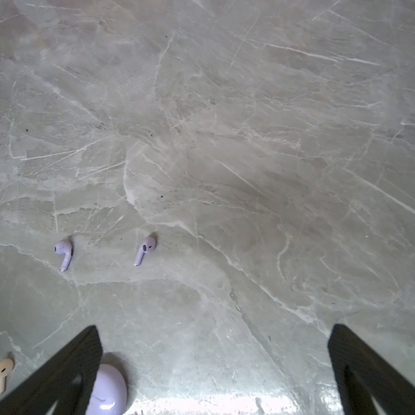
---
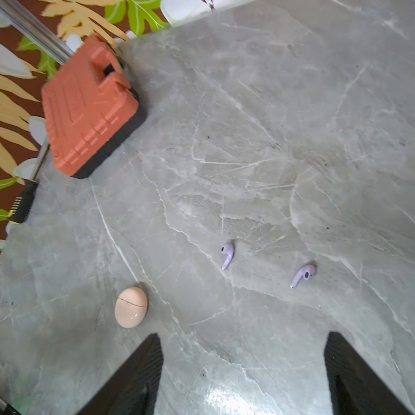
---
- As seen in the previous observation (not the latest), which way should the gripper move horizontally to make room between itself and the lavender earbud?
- right
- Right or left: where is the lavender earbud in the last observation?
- right
